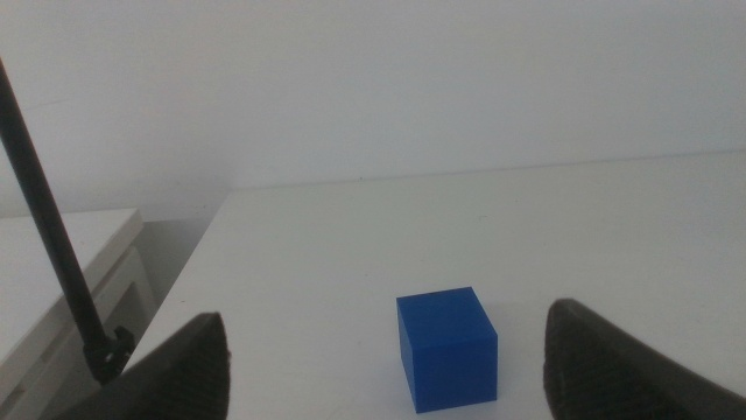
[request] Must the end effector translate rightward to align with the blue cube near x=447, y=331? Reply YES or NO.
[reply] YES
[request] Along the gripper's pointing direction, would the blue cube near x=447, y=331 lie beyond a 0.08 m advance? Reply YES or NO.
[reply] YES
